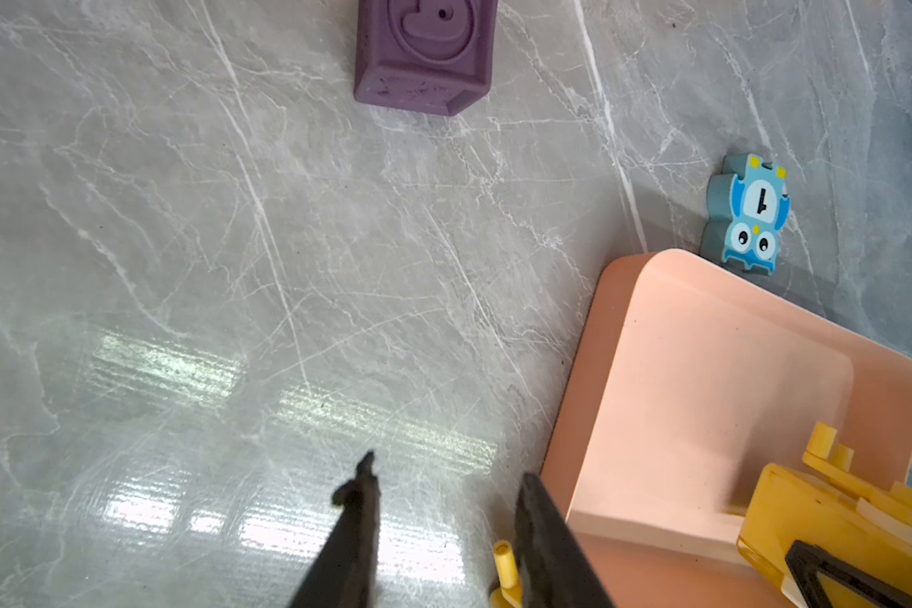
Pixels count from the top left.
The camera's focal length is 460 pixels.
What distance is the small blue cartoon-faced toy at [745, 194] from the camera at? ~30.0 cm
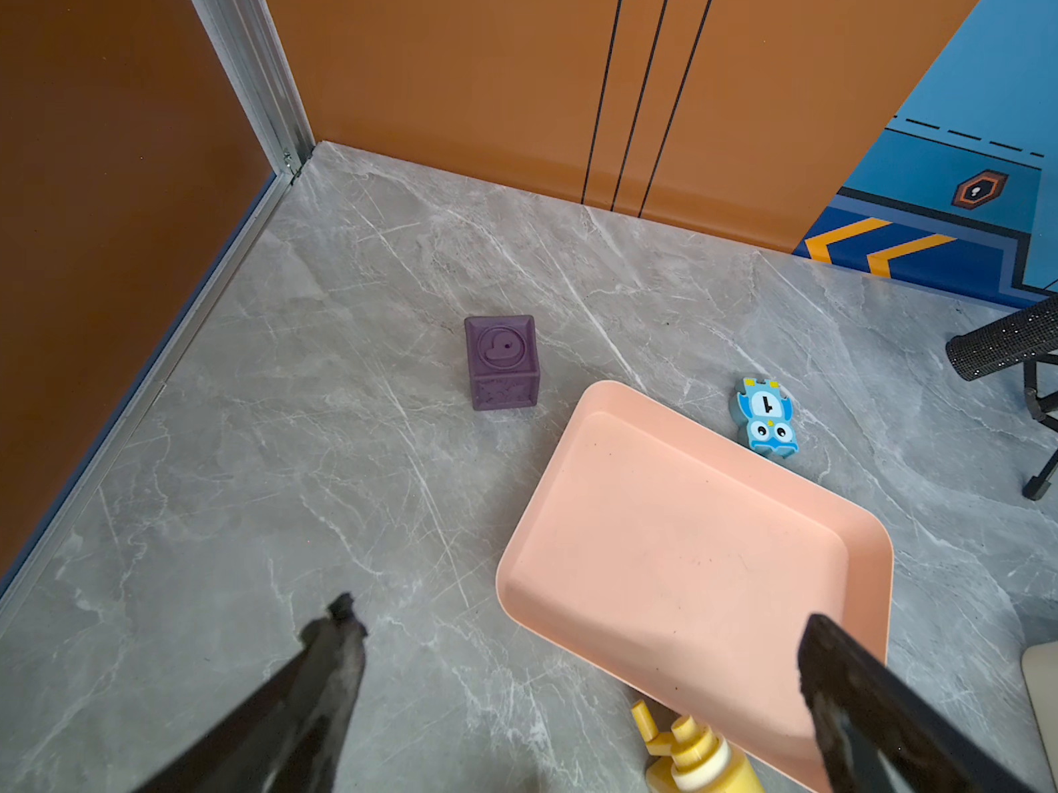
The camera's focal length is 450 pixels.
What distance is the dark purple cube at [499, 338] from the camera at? ~35.8 cm
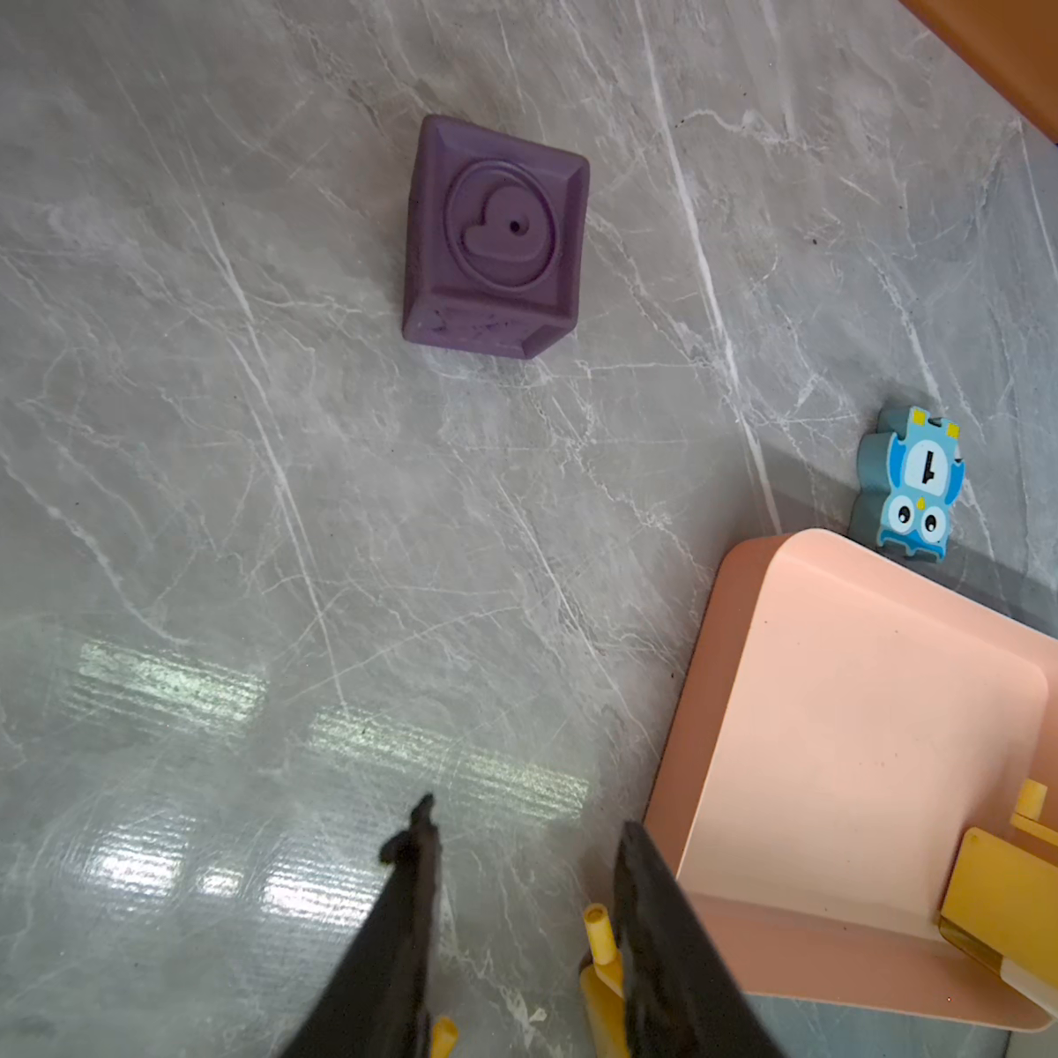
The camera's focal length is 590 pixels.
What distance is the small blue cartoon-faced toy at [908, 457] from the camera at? ~29.9 cm
